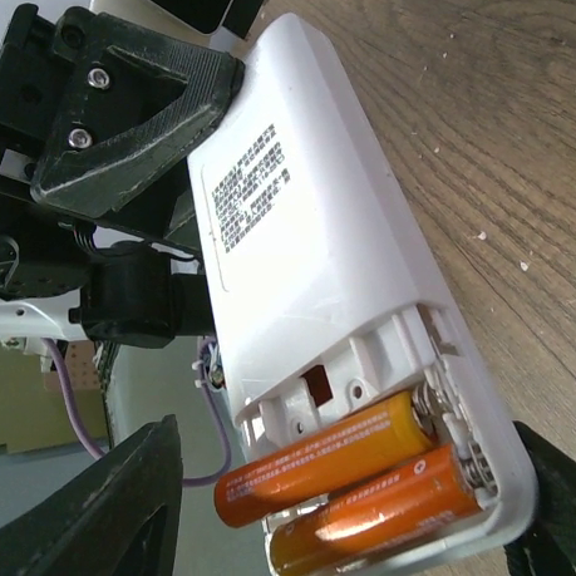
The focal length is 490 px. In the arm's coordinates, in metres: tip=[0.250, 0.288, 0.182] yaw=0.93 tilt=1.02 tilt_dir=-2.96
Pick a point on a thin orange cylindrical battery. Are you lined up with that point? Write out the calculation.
Thin orange cylindrical battery: pixel (363, 444)
Going straight down, the gripper lands at: (355, 451)
Error right in the picture ~ 0.014 m
Error up in the picture ~ 0.004 m
Picture right, in the arm's axes = (cos(yaw), sin(yaw)) = (cos(0.93), sin(0.93)) = (0.598, 0.802)
Picture up, in the arm's axes = (-sin(yaw), cos(yaw)) = (-0.802, 0.598)
Move = error right * picture right + error up * picture up = 0.014 * (0.598, 0.802) + 0.004 * (-0.802, 0.598) = (0.005, 0.014) m
New position = tip + move = (0.250, 0.288) + (0.005, 0.014) = (0.255, 0.302) m
Distance to move = sqrt(0.005**2 + 0.014**2) = 0.015 m
Lined up (within 0.02 m)? 0.015 < 0.02, so yes
